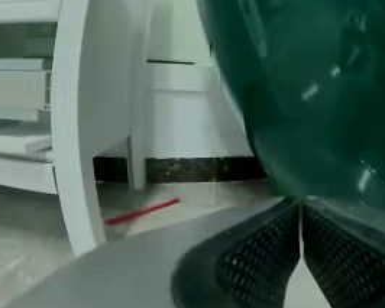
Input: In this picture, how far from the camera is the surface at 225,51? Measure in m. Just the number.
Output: 0.376
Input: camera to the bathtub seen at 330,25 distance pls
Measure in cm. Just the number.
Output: 22.9
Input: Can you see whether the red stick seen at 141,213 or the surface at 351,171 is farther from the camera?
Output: red stick seen at 141,213
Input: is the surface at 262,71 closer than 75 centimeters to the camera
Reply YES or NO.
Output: YES.
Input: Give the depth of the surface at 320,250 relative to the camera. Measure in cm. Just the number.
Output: 9.4
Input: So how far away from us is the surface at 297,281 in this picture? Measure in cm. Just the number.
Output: 34.4
